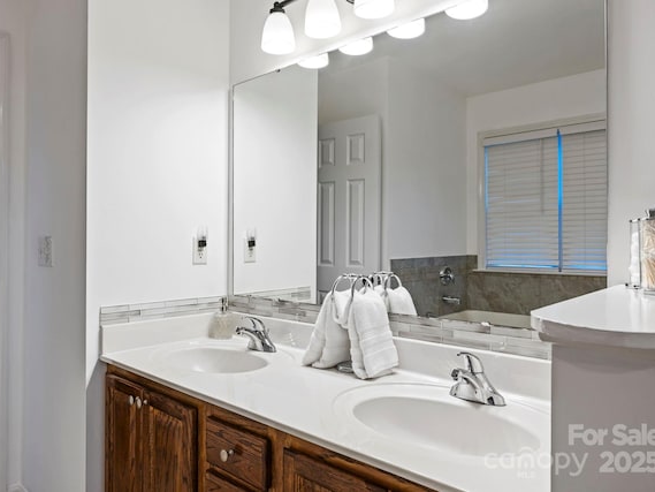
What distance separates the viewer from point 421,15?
1496 mm

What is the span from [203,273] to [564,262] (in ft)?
4.49

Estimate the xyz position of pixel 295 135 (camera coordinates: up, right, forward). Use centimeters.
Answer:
(44, -13, 190)

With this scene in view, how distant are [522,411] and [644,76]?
2.67 feet

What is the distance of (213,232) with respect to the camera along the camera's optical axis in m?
2.03

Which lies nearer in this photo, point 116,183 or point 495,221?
point 495,221

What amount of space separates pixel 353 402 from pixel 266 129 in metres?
1.25

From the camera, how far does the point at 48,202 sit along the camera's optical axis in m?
1.90

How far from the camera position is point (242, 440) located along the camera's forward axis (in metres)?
1.16

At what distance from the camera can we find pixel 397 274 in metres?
1.55

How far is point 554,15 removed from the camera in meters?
1.26

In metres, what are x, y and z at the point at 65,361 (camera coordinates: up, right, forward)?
(-0.44, -0.99, 1.79)

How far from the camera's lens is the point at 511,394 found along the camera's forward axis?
1.23m

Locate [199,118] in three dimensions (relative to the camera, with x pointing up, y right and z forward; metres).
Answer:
(0.53, -0.53, 1.98)

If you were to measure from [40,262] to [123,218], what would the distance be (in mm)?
509

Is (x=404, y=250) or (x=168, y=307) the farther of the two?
(x=168, y=307)

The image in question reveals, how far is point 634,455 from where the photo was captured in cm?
52

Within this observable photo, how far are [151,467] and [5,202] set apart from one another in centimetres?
138

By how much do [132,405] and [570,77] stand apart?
5.23 ft

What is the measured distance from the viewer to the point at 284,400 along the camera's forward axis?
47.5 inches

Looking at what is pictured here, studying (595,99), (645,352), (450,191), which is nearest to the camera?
(645,352)

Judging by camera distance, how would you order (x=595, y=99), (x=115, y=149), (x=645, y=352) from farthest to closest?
1. (x=115, y=149)
2. (x=595, y=99)
3. (x=645, y=352)
